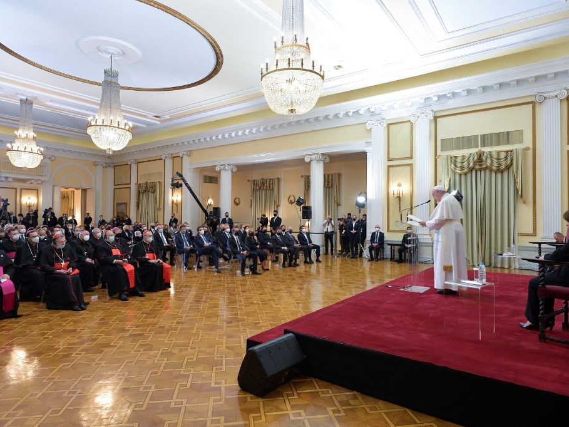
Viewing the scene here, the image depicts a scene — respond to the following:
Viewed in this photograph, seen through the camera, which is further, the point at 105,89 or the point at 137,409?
the point at 105,89

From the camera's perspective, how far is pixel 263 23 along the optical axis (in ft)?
24.6

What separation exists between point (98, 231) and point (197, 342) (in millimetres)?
3480

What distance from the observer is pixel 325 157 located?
12394 millimetres

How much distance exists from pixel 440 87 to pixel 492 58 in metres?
1.32

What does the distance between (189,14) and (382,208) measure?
726 cm

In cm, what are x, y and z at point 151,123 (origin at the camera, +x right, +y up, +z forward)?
(-589, 397, 1551)

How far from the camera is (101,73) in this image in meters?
9.99

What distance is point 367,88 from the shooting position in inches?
431

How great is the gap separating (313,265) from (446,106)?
5.71m

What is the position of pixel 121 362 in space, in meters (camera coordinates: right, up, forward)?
(-1.48, -1.36, 3.19)

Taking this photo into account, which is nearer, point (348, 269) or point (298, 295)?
point (298, 295)

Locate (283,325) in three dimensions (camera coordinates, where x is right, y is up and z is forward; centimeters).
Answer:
(-1, -123, 386)

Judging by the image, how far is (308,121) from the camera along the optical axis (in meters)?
12.3

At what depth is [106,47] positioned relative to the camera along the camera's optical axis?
843 cm

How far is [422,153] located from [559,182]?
323 cm

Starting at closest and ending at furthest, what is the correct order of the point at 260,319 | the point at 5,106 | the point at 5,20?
the point at 260,319 → the point at 5,20 → the point at 5,106

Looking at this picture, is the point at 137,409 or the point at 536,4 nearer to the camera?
the point at 137,409

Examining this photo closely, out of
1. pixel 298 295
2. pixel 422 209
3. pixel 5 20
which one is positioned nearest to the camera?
pixel 298 295

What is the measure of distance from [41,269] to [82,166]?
14655 millimetres

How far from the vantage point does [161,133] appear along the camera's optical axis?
16735 mm

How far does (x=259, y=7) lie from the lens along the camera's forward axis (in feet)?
22.8

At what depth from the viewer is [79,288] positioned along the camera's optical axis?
5.20m
